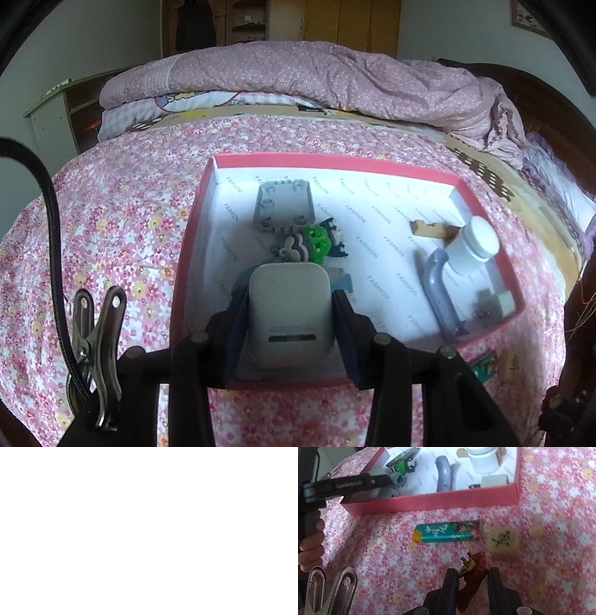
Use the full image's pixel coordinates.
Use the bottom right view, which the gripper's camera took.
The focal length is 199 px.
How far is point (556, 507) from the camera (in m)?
0.199
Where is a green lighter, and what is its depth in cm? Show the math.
Location: (446, 531)
Opposite edges: (444, 522), (446, 542)
Size in pixels = sqrt((446 - 444)^2 + (542 - 522)^2) = 20 px
Real size ≈ 2.2 cm
Depth = focal length * real size / size in pixels = 199 * 2.2 / 20 = 21.9 cm
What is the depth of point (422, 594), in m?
0.183
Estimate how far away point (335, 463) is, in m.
1.389
